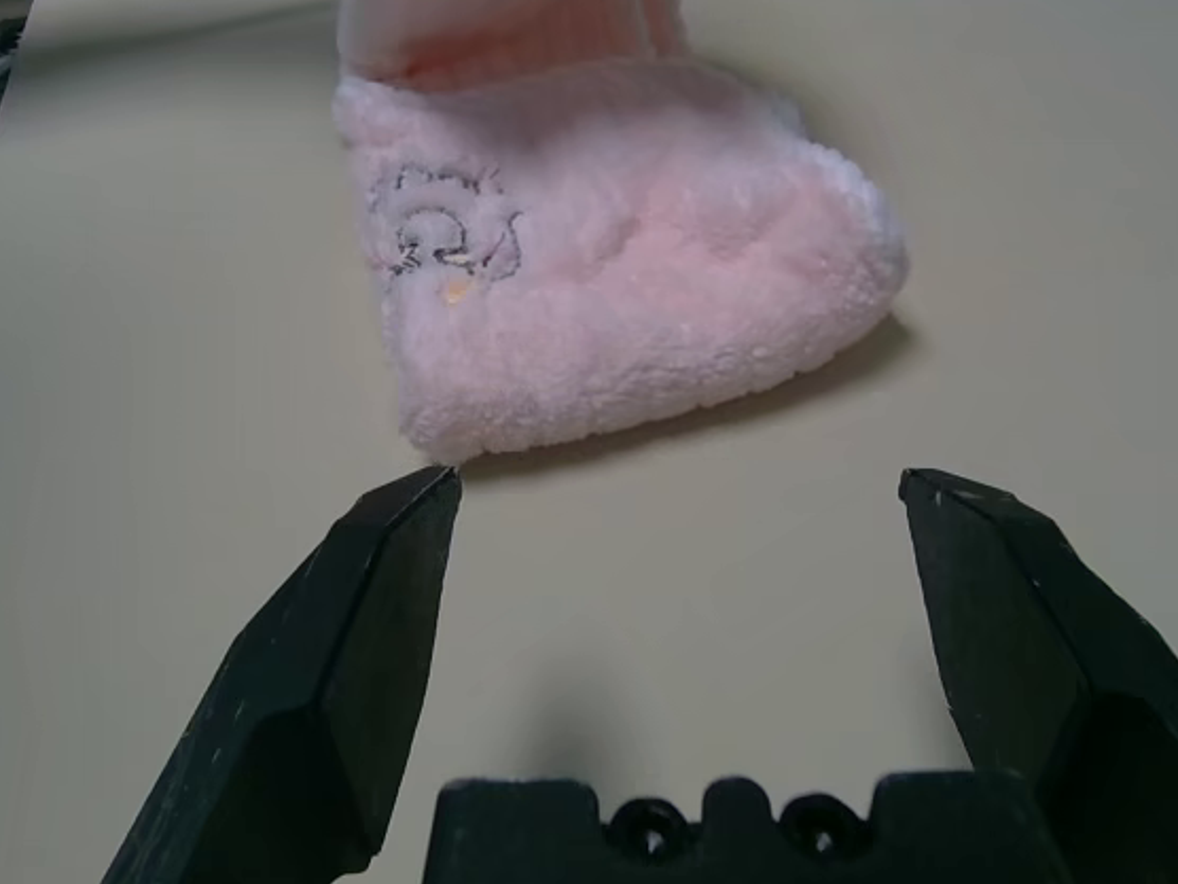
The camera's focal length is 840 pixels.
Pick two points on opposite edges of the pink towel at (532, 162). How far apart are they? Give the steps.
Actual size ≈ 13.3 cm
Edge pixels: (362, 199), (793, 108)
Size in pixels = √((793 - 362)² + (199 - 108)²) = 441 px
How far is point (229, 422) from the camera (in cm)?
20.4
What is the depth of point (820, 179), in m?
0.216
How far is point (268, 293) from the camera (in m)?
0.237
